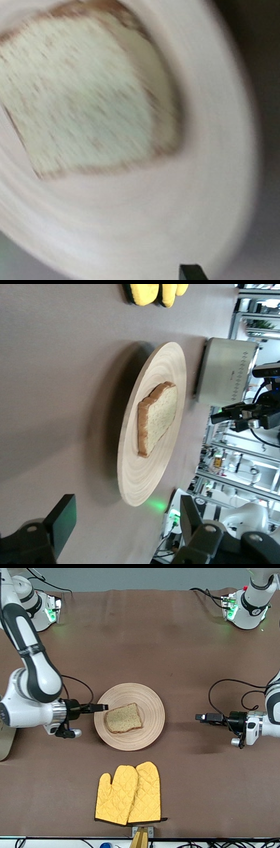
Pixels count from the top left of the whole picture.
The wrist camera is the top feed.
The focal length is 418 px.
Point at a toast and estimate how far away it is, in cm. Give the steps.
Location: (82, 87)
Edges: (48, 11), (120, 170)
Size in the image = sqrt((120 - 48)**2 + (170 - 11)**2) = 175 px
Real size ~ 11.0 cm
Distance from the camera = focal length * real size / size in the image = 418 * 11.0 / 175 = 26.3 cm
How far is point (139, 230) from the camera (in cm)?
29.3
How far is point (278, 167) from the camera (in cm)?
23.5
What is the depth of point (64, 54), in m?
0.258
